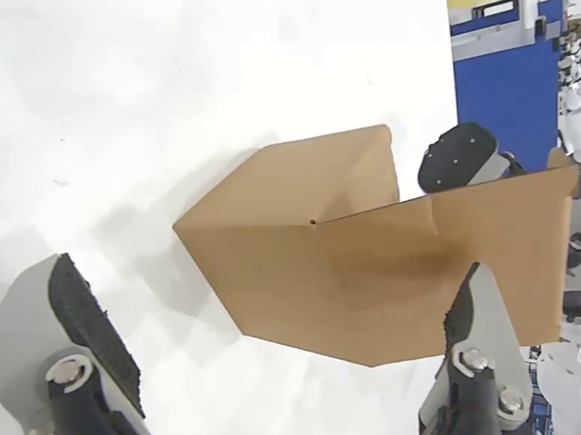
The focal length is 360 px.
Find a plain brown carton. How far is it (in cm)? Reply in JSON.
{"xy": [307, 241], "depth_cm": 13.5}
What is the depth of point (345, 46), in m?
0.287
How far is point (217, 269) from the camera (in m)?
0.173
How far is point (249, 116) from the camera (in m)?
0.205
